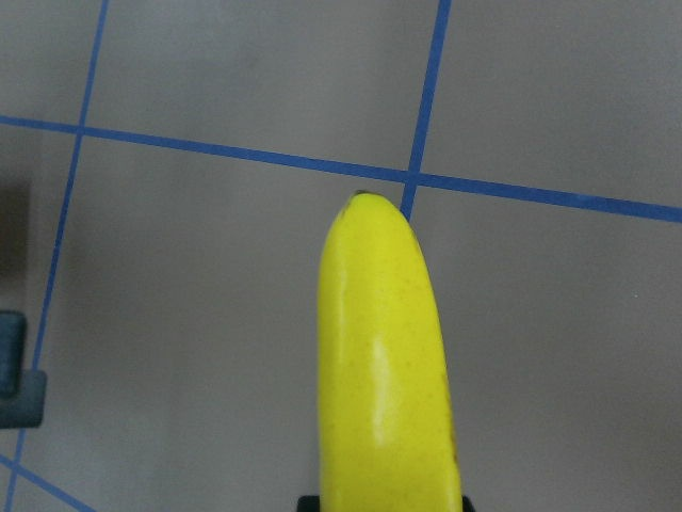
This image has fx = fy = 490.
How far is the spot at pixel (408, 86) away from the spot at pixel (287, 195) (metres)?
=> About 0.142 m
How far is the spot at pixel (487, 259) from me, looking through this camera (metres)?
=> About 0.375 m
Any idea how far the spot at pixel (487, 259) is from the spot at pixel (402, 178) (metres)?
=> About 0.095 m
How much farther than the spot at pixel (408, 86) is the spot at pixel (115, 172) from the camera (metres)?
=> About 0.130 m
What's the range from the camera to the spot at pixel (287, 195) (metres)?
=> About 0.449 m
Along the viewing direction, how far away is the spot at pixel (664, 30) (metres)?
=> About 0.336 m
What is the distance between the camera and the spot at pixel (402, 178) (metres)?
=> About 0.405 m
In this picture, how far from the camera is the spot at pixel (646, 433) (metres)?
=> About 0.327 m
